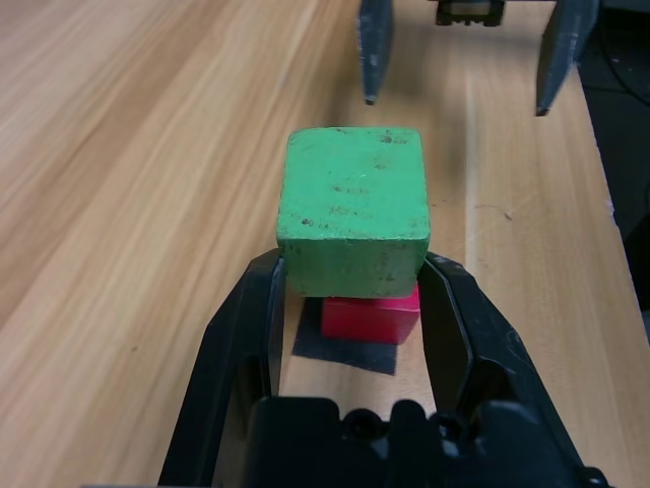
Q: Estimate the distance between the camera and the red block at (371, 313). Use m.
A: 0.166m
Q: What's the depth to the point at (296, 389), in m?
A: 0.179m
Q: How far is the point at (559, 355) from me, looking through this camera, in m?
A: 0.191m
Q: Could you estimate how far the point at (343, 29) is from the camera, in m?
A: 0.355m
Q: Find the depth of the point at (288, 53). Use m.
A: 0.331m
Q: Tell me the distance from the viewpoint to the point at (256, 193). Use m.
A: 0.243m
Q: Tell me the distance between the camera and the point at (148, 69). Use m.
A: 0.312m
